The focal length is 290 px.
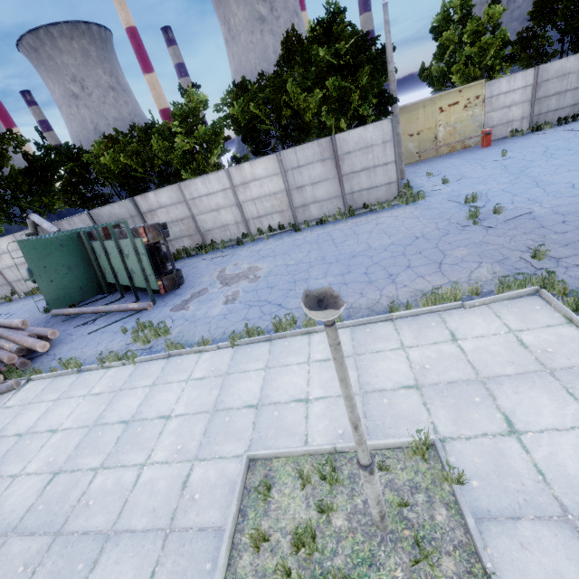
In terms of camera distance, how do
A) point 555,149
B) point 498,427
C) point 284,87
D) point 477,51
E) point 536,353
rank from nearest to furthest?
point 498,427 < point 536,353 < point 555,149 < point 284,87 < point 477,51

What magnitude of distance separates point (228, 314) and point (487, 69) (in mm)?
32696

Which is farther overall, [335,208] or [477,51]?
[477,51]

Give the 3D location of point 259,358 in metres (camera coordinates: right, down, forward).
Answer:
(-0.73, 1.66, 6.95)

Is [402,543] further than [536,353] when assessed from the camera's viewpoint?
No

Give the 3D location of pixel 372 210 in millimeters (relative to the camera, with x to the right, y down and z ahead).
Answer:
(4072, -3894, 14242)

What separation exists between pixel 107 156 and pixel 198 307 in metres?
12.3

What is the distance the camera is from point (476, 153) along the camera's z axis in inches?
742

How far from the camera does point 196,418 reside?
231 inches

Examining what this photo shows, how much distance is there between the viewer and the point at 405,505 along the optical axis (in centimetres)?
362

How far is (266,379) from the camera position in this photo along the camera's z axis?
6.27 meters

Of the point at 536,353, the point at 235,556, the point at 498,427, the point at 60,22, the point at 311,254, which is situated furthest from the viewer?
the point at 60,22

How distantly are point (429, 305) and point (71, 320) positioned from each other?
14.2 m

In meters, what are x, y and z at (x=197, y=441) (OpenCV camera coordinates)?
(-1.71, 2.82, 5.38)

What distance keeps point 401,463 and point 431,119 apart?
23168 millimetres

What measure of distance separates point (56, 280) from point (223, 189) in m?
8.92

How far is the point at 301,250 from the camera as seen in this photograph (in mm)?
12422

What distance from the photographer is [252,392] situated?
6059 millimetres

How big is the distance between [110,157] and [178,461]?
58.6 feet

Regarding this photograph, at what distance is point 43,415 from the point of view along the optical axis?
7.35m

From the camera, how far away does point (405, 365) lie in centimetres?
555

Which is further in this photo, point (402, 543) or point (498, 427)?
point (498, 427)

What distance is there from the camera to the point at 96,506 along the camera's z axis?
15.8ft
